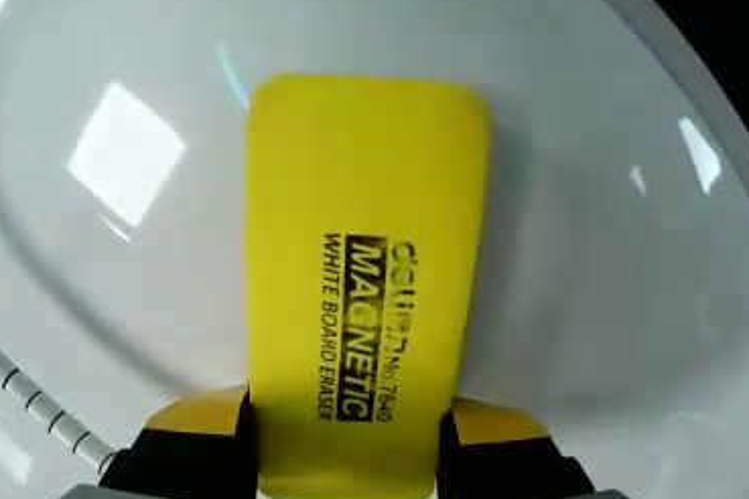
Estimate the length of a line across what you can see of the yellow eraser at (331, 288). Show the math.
Physical span ≈ 4.5 cm
Endpoints: (246, 284), (469, 297)
Span in the image = sqrt((469 - 246)^2 + (297 - 284)^2) = 223 px
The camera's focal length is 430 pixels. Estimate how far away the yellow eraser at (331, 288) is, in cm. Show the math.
Depth = focal length * physical span / span in the image = 430 * 4.5 / 223 = 8.7 cm
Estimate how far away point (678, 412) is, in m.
0.118
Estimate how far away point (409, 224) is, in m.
0.080
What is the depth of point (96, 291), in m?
0.121
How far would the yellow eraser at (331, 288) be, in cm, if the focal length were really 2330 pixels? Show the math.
Depth = focal length * physical span / span in the image = 2330 * 4.5 / 223 = 47.0 cm
